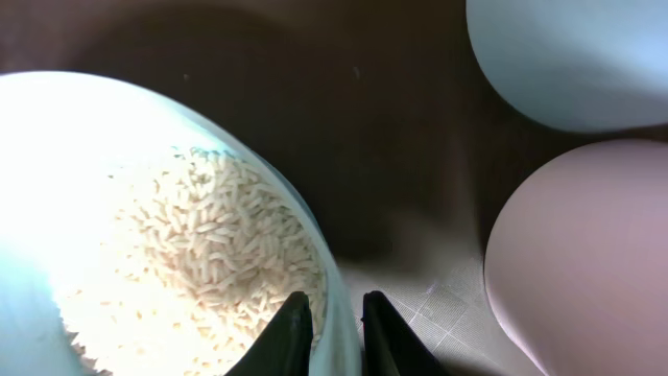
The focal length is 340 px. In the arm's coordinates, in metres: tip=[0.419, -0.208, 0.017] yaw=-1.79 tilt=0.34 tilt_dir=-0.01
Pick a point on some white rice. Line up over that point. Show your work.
White rice: pixel (207, 251)
Where the gripper would land: (337, 280)
Gap right in the image ≈ -0.036 m
Gap up in the image ≈ 0.015 m
Image right, in the arm's axes = (cos(yaw), sin(yaw)) = (cos(-1.79), sin(-1.79)) = (-0.217, -0.976)
Image up, in the arm's axes = (-sin(yaw), cos(yaw)) = (0.976, -0.217)
Move = gap right × image right + gap up × image up = -0.036 × (-0.217, -0.976) + 0.015 × (0.976, -0.217) = (0.022, 0.032) m
Goal = tip + move = (0.419, -0.208) + (0.022, 0.032) = (0.441, -0.176) m
Distance to move = √(0.022² + 0.032²) = 0.039 m
Lined up already (within 0.02 m)? 0.039 ≥ 0.02, so no
